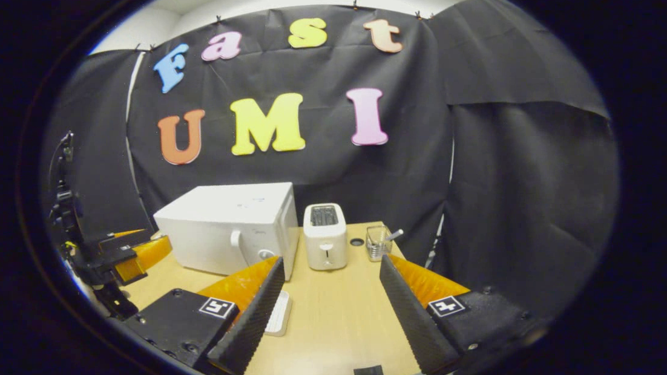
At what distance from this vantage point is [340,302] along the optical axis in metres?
0.411

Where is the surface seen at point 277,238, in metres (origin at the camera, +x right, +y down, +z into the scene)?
(-0.130, 0.135, 0.422)

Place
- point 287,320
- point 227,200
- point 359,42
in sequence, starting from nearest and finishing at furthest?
point 287,320 → point 227,200 → point 359,42

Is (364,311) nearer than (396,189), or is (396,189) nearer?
(364,311)

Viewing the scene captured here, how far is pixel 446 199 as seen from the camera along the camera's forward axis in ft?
2.951

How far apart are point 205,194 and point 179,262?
0.316 m

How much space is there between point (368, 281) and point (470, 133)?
77.6 centimetres

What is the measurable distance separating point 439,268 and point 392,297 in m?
1.142

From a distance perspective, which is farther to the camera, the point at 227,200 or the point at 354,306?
the point at 227,200

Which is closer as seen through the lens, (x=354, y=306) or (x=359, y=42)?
(x=354, y=306)

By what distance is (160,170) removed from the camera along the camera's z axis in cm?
76.3

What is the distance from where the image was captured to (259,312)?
3.00 inches

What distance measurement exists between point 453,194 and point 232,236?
0.958 m

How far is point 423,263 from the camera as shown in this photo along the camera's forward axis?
1.056 metres

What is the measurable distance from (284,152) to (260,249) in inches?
22.28

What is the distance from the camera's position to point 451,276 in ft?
2.625

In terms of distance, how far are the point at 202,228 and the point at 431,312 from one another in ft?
1.740

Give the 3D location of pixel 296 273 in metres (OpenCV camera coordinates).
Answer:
(-0.109, 0.300, 0.525)

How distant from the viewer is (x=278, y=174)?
0.881 metres

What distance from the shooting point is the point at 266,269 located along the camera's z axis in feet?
0.382

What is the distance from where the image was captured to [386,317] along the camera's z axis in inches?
13.61

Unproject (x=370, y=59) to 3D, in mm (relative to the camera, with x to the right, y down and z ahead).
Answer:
(188, -704, 727)

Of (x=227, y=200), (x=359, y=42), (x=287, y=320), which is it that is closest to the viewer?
(x=287, y=320)
